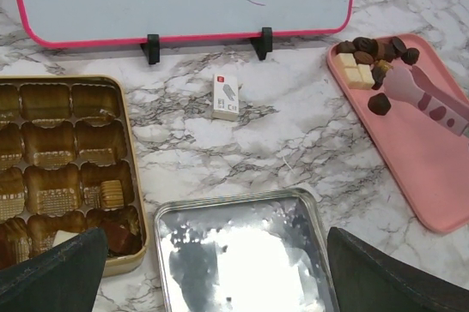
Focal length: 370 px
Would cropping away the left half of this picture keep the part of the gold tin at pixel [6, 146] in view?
no

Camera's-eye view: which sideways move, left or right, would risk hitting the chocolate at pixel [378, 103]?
right

